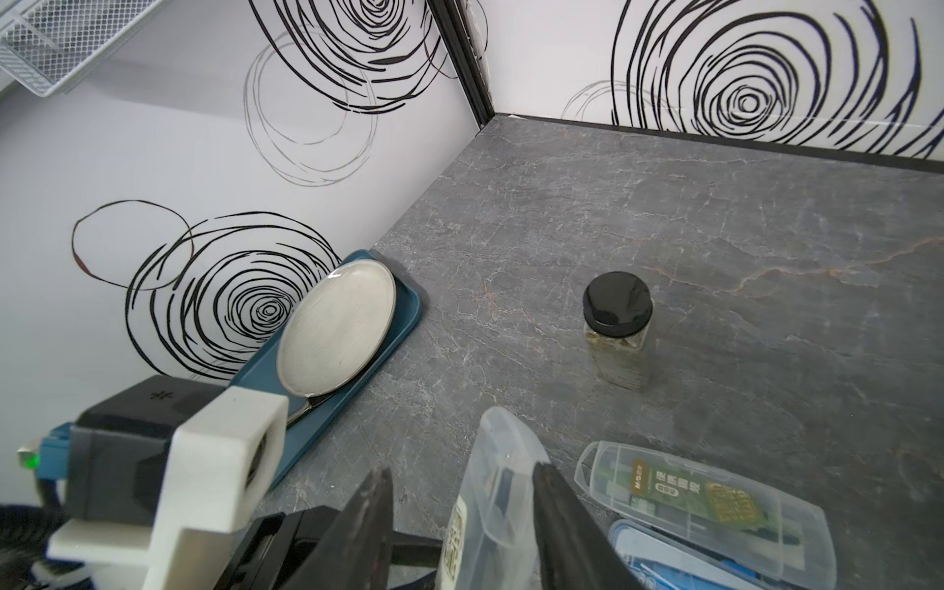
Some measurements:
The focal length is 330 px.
(1) Robot self-check: advance 25 centimetres in gripper direction; still short of the jar at (617,302)?
A) Yes
B) No
Solution: B) No
(2) How much lateral travel brings the tool tip in line with the jar at (617,302)?
A) left by 10.1 centimetres
B) right by 10.1 centimetres
Solution: B) right by 10.1 centimetres
